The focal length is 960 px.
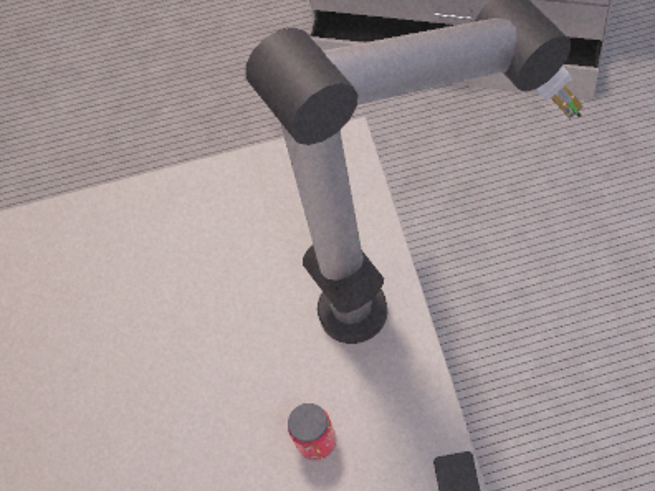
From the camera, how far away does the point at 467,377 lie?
2473 millimetres

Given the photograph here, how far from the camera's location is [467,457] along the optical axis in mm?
1695

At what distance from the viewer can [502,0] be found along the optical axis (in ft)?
4.576

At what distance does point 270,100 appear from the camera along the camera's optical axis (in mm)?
1236

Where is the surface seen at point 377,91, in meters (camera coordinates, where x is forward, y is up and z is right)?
(1.280, 0.203, 0.067)

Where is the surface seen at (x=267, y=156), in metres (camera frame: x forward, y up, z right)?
(2.068, 0.188, -0.125)

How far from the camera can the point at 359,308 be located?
177.3 cm

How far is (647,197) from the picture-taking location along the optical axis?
2658 mm

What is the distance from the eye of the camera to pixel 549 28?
1.367m

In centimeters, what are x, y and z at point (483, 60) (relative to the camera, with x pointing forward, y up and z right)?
(134.7, 26.0, 21.9)

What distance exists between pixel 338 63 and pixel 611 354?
1.500 metres

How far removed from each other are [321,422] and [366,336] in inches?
8.95

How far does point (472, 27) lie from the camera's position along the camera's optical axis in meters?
1.351

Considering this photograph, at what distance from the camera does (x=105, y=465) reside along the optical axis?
5.866ft
